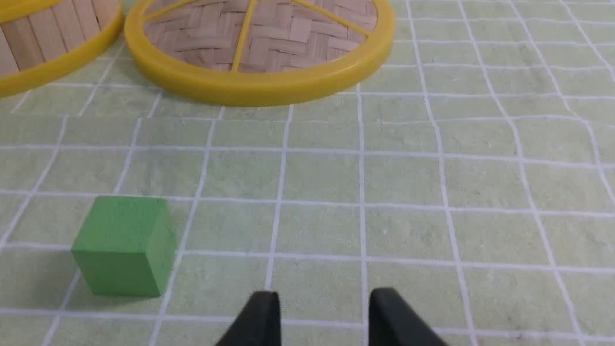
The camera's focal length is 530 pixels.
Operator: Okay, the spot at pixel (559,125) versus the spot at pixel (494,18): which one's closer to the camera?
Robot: the spot at pixel (559,125)
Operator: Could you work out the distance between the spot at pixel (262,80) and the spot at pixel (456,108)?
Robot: about 5.5 in
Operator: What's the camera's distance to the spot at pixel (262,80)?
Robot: about 14.9 in
